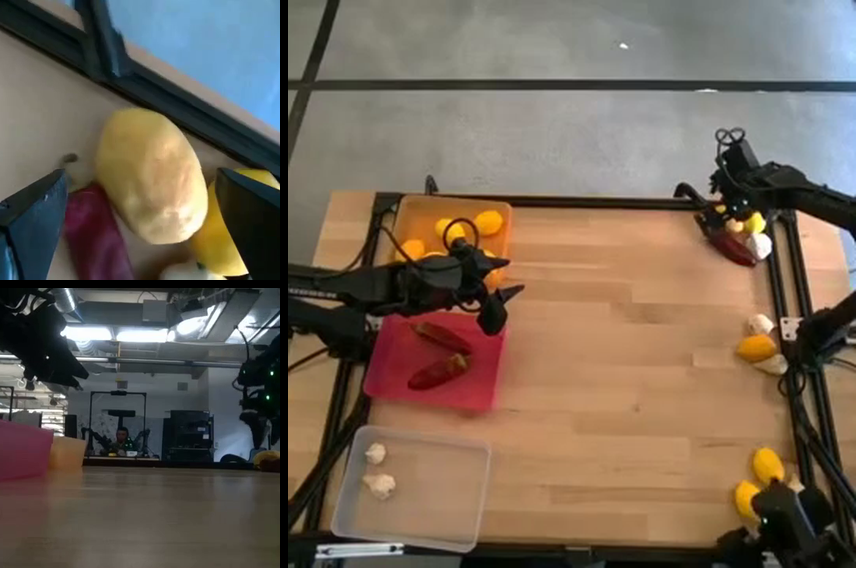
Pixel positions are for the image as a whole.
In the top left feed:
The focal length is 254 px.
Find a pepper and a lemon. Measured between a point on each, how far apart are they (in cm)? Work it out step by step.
Pepper: pixel (95, 229), depth ≈ 13.9 cm
Lemon: pixel (152, 175), depth ≈ 12.6 cm
Difference in the image plane ≈ 4.3 cm
Depth difference = 13.9 - 12.6 = 1.3 cm
Total distance = sqrt(difference in the image plane^2 + depth difference^2) = sqrt(4.3^2 + 1.3^2) = 4.5 cm
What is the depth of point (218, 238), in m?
0.13
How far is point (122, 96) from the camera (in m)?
0.17
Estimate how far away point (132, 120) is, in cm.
13.6
